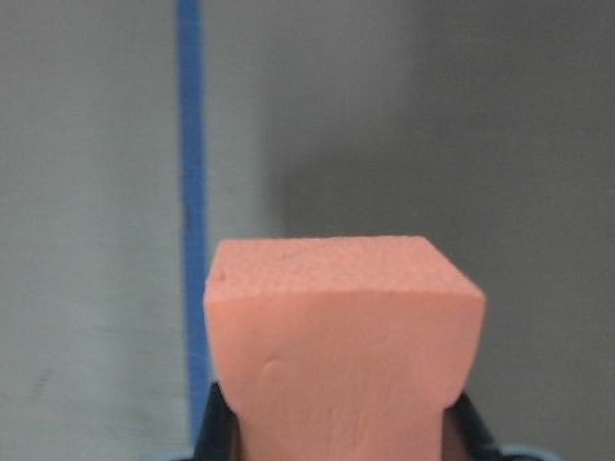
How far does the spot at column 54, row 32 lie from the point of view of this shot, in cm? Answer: 26.2 centimeters
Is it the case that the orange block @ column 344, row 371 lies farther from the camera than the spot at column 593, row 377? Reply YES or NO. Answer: NO
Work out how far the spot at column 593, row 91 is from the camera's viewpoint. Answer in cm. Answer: 26.0 centimeters
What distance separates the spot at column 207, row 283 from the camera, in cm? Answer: 14.4 centimeters
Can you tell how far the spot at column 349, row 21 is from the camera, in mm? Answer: 259 millimeters
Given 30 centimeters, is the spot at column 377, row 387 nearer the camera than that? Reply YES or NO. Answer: YES
